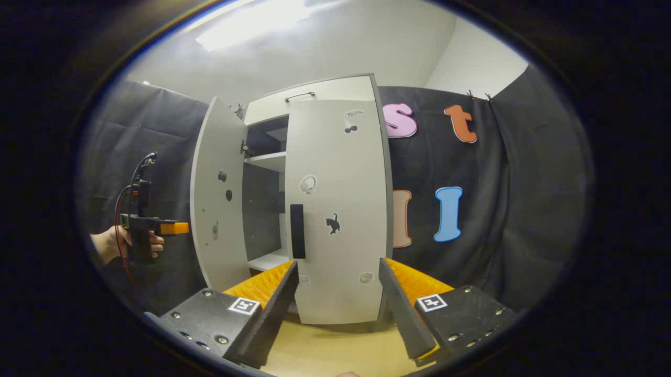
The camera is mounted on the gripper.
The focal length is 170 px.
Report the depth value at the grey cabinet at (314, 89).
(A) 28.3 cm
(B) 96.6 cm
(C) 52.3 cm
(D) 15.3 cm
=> C
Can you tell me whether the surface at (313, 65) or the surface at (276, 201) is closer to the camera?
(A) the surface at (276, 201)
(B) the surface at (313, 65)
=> A
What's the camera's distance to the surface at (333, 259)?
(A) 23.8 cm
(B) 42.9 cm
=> B
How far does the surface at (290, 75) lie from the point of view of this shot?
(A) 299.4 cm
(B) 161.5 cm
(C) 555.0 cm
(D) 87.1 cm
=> B
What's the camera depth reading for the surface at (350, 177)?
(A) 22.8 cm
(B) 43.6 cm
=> B
